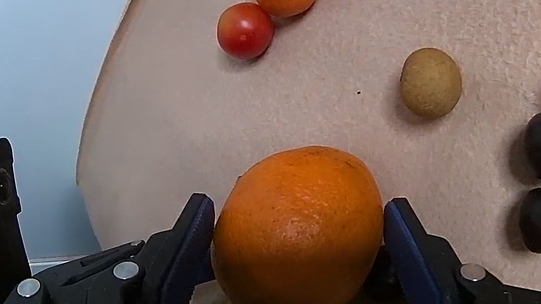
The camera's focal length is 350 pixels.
Q1. In three-dimensional space, how far apart are the cherry tomato near (243, 26) and the large orange near (300, 222)? I need it in cm.
A1. Around 10.8 cm.

Q2. In the real world, how wide is the cherry tomato near (243, 26)? I need it in cm.
A2. Around 3.0 cm.

Q3. In this picture, how far from the camera is the large orange near (300, 222)? I need it in cm.
A3. Around 10.1 cm.

